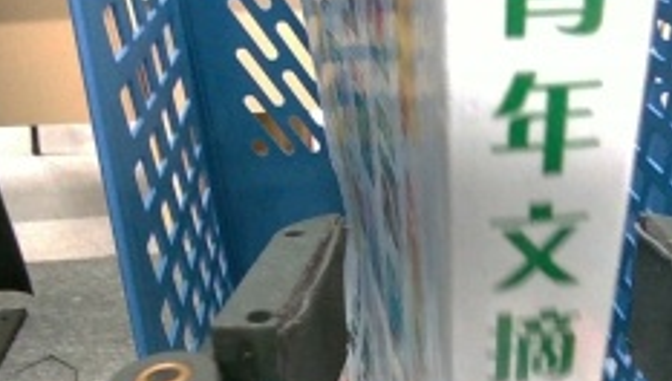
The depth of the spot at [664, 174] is 0.20 m.
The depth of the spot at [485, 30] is 0.04 m.
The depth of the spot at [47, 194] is 1.93 m.
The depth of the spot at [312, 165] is 0.27 m.
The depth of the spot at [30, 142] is 2.21 m.
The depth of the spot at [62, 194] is 1.92 m.
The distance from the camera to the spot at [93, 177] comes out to 2.00 m.
